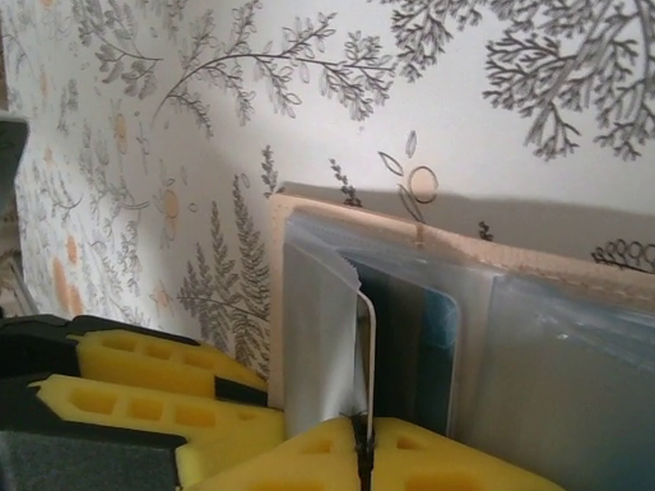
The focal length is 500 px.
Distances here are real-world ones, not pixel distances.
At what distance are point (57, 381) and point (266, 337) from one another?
5.6cm

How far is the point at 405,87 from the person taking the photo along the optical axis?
0.324ft

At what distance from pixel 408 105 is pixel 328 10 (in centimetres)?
3.3

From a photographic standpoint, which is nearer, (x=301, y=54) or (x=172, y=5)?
(x=301, y=54)

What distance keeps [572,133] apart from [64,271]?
1.168 ft

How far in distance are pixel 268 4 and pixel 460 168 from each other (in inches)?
2.91

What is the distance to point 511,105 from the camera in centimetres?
8.2

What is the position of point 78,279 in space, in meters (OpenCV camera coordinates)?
(-0.158, 0.022, 0.325)

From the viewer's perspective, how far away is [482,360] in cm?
8.7

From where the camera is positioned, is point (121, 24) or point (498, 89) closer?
point (498, 89)

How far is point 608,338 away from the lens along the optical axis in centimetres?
6.9

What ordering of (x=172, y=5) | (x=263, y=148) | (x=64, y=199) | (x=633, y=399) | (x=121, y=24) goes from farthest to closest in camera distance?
(x=64, y=199), (x=121, y=24), (x=172, y=5), (x=263, y=148), (x=633, y=399)

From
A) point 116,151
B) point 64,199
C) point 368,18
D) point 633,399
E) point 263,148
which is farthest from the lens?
point 64,199

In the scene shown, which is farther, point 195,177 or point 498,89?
point 195,177

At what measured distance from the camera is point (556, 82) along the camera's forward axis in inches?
2.97

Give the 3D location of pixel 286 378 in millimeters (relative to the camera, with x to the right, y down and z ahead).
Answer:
(-11, 37, 139)

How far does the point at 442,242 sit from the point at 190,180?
0.367 feet

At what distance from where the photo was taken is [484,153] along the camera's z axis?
8.7cm

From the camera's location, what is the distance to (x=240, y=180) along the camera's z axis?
0.504ft

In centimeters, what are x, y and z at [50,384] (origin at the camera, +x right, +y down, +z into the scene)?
(-6.4, 3.2, 11.8)

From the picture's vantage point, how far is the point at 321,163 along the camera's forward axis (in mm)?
122

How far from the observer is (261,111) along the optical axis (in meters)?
0.139

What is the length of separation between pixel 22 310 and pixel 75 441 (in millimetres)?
472
